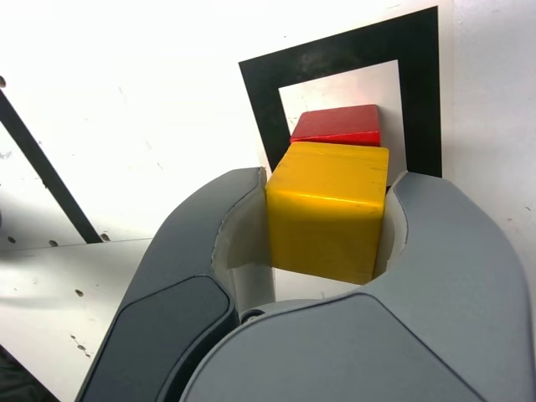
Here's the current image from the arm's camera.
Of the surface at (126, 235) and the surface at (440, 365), the surface at (440, 365) is higher.
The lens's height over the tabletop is eighteen centimetres.
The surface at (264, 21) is zero centimetres above the tabletop.
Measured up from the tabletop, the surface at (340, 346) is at fifteen centimetres.
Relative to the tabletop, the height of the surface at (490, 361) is fourteen centimetres.
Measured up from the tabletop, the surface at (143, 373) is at fifteen centimetres.
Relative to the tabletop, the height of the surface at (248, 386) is sixteen centimetres.
